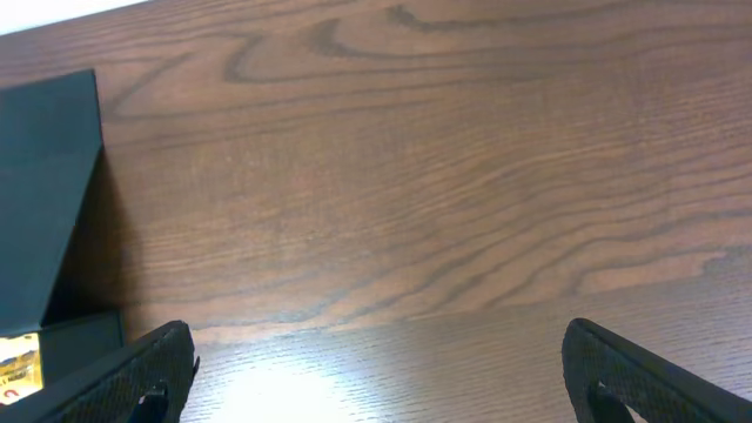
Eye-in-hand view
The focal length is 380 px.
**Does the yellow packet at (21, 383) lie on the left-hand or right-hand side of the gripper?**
Left, no doubt.

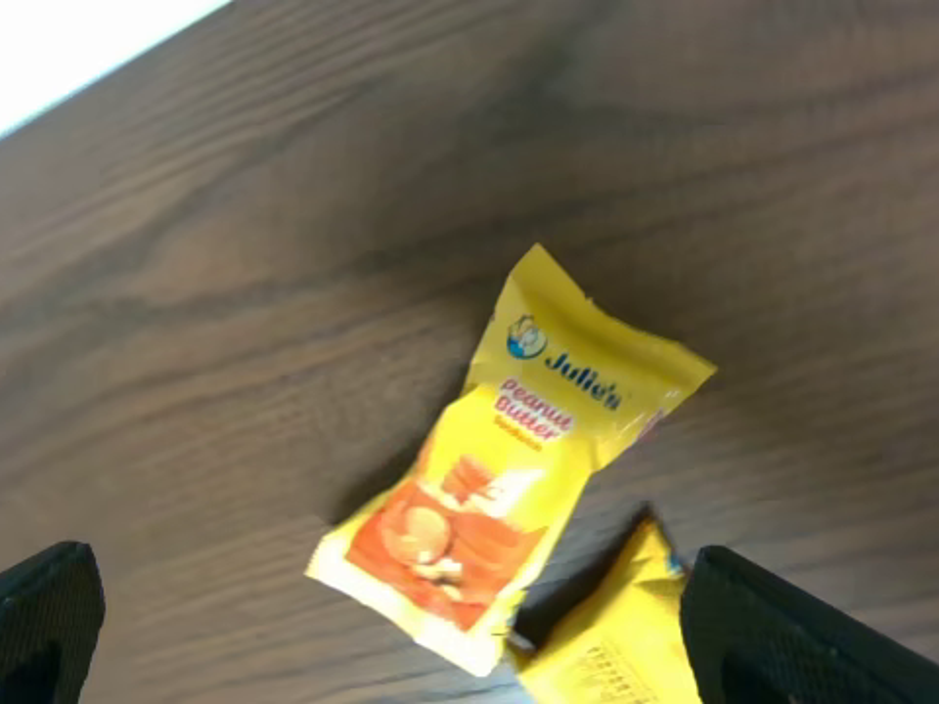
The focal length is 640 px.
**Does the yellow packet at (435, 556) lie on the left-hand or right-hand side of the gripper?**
Right, no doubt.

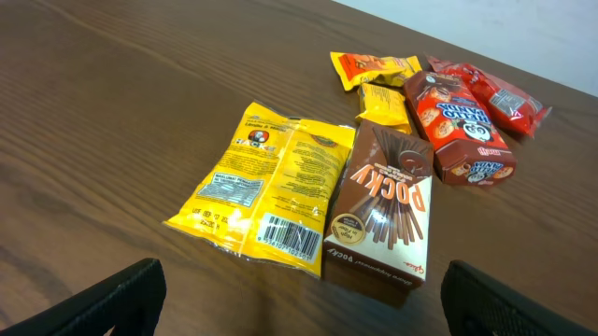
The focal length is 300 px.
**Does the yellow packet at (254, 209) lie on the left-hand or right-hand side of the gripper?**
Left, no doubt.

